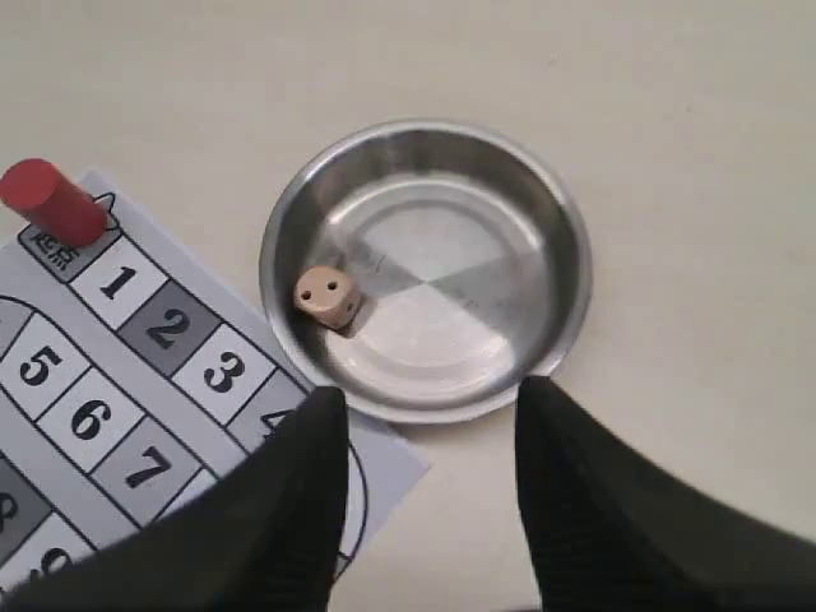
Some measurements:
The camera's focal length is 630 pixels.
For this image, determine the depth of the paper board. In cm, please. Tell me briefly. Roughly 36.5 centimeters.
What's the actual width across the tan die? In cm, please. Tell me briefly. Somewhere near 4.0 centimeters.
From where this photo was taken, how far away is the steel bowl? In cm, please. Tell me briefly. I'd say 34.5 centimeters.
